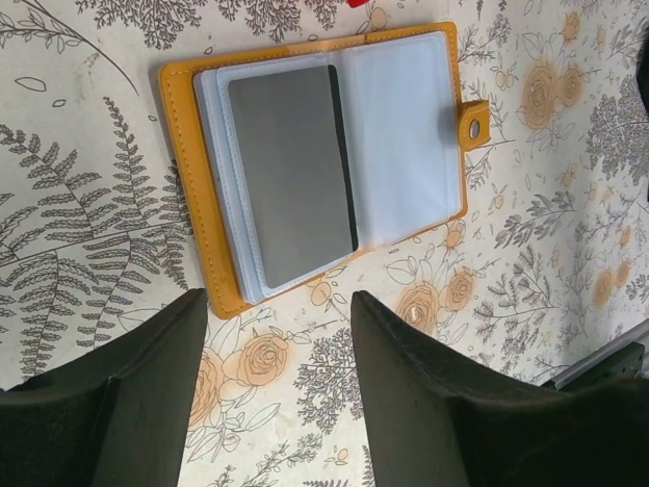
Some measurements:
Is the card holder at <389, 130> positioned to the left or right of the gripper in this frame?
Answer:
right
how far forward along the gripper's axis is the grey credit card at <285, 102> relative to the finger tips
In inches, please.
Answer:
3.0
